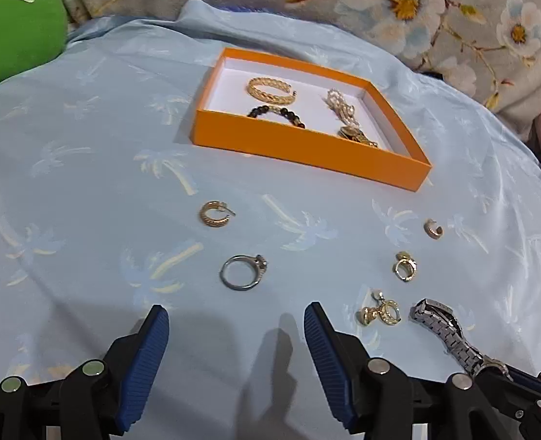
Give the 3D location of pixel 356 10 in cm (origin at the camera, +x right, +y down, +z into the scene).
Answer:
(17.2, -38.7, 44.1)

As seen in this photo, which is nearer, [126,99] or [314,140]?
[314,140]

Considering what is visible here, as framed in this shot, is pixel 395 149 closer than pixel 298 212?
No

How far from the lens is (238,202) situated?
19.0 cm

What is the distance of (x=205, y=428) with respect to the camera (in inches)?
3.75

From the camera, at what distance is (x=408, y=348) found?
143 millimetres

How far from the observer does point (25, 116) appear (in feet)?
0.679

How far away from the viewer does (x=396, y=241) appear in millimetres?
203

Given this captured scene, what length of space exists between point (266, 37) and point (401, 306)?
16.19 inches

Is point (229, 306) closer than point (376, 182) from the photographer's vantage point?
Yes

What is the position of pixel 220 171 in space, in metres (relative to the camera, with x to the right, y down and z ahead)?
(-0.035, -0.034, 0.207)

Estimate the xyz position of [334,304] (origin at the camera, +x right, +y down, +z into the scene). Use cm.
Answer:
(3.5, 4.4, 15.3)

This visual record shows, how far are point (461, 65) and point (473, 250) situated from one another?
1.756 ft

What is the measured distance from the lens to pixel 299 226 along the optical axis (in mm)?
188

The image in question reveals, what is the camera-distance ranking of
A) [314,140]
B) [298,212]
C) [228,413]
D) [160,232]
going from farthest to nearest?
[314,140] → [298,212] → [160,232] → [228,413]

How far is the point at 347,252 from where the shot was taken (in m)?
0.183

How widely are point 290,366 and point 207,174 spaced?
0.136 metres

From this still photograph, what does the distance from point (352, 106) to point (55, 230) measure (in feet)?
1.010

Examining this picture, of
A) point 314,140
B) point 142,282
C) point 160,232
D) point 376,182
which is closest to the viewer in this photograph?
point 142,282

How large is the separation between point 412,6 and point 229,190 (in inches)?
21.04

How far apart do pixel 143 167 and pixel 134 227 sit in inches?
2.20

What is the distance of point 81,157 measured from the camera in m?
0.184

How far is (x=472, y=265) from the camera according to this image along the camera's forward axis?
210 millimetres
